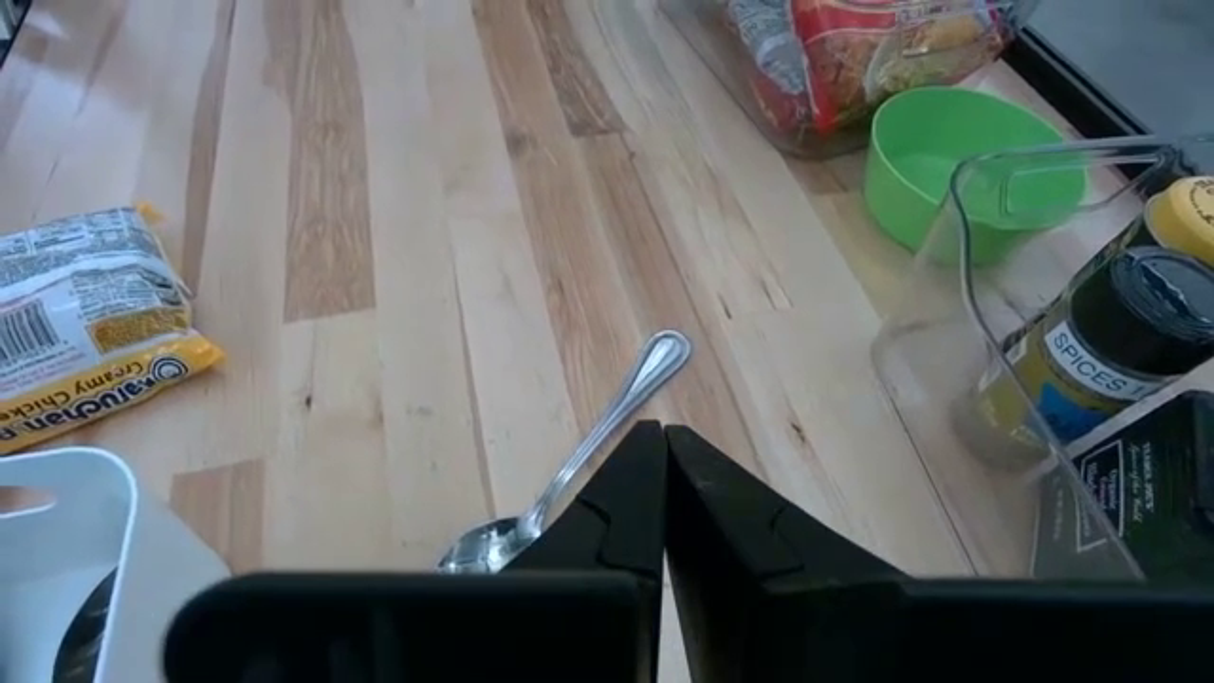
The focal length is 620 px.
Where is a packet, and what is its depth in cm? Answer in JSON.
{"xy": [103, 344], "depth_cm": 26.4}
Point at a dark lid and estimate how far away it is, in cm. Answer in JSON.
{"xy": [1144, 300], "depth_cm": 20.8}
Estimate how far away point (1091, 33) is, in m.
0.487
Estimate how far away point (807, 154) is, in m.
0.405
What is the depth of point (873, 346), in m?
0.326
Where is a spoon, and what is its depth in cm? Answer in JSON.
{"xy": [499, 539], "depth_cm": 24.3}
